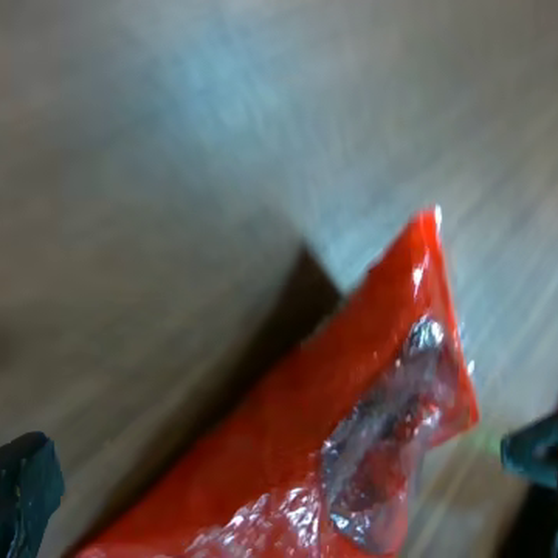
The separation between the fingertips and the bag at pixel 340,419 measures 2 in.
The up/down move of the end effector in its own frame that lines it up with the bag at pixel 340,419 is 1 in down.
